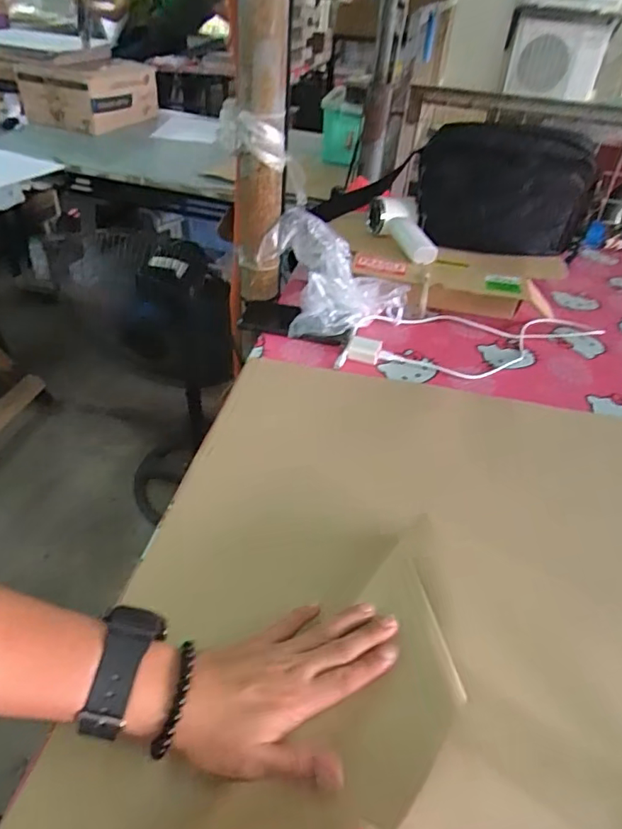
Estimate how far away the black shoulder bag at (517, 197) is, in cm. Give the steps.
Edges: (416, 189), (594, 189)
True span ≈ 27.8 cm
Span in the image = 594 - 416 = 178 px
Focal length ≈ 520 px
Depth = focal length · true span / span in the image = 520 · 27.8 / 178 = 81.2 cm
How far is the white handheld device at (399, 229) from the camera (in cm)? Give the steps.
Edges: (383, 195), (416, 264)
True span ≈ 12.4 cm
Span in the image = √((416 - 383)² + (264 - 195)²) = 76 px
Depth = focal length · true span / span in the image = 520 · 12.4 / 76 = 84.8 cm
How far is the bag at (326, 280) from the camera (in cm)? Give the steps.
Edges: (279, 219), (402, 316)
True span ≈ 22.9 cm
Span in the image = √((402 - 279)² + (316 - 219)²) = 157 px
Depth = focal length · true span / span in the image = 520 · 22.9 / 157 = 75.8 cm
